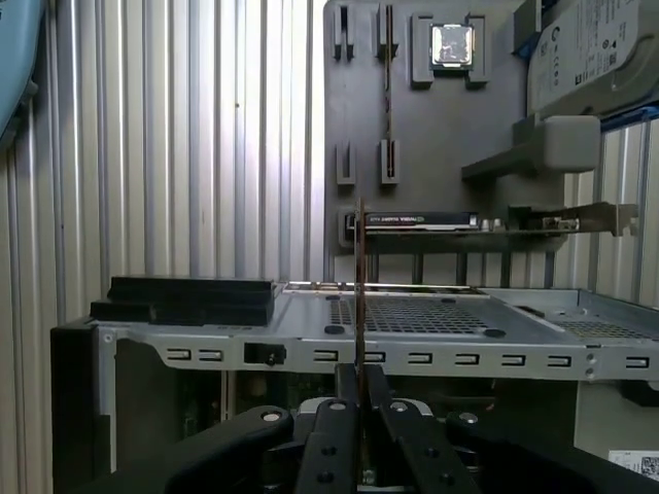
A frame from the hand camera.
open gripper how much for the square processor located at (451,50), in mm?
Around 34 millimetres across.
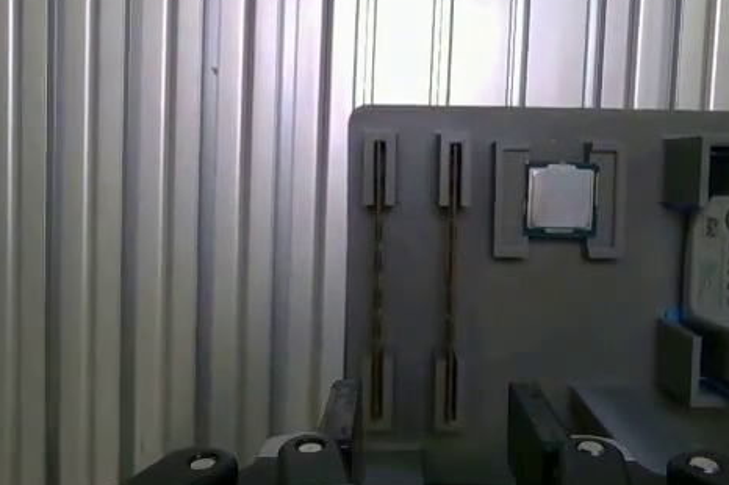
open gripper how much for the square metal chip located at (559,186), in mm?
Around 33 millimetres across.
